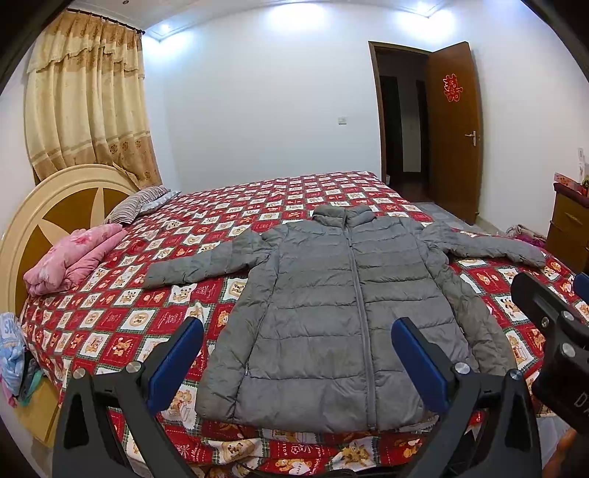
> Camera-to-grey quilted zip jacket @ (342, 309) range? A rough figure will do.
The estimated depth of the grey quilted zip jacket @ (342, 309) from the camera is 358 millimeters.
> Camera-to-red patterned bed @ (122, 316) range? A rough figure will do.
The estimated depth of the red patterned bed @ (122, 316) from the camera is 397 millimeters.
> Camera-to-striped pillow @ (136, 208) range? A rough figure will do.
The estimated depth of the striped pillow @ (136, 208) from the camera is 1199 millimeters.
